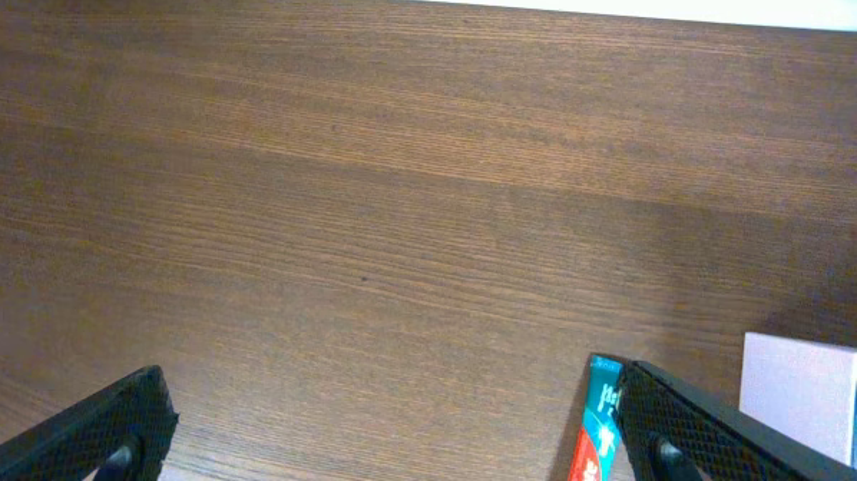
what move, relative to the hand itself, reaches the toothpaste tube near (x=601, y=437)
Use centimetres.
That's 14.1cm to the right, 20.2cm down and 15.3cm forward.
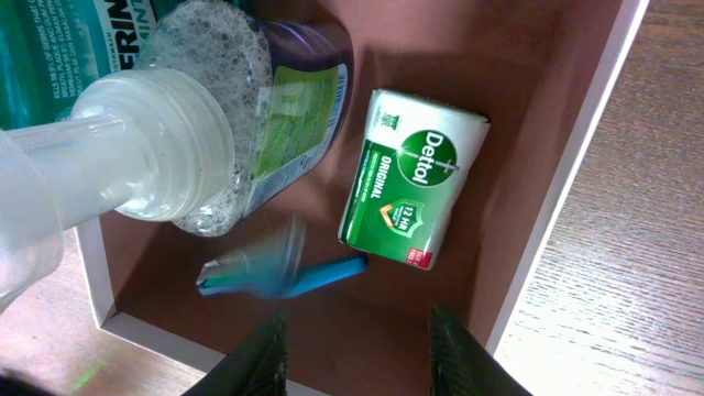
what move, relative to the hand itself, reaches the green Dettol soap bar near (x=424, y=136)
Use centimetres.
That's 3.5cm to the right, 2.7cm up and 9.3cm forward.
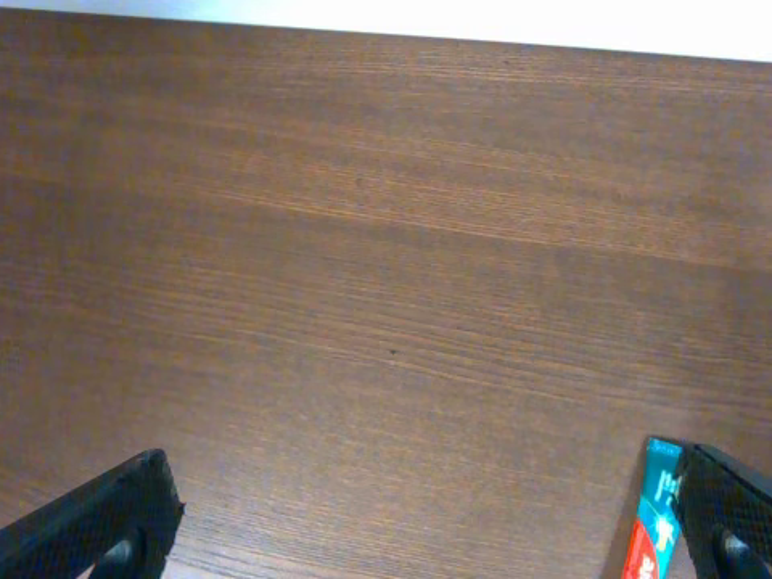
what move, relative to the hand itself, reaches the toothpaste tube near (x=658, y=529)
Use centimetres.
That's 14.1cm to the right, 20.2cm down and 15.3cm forward.
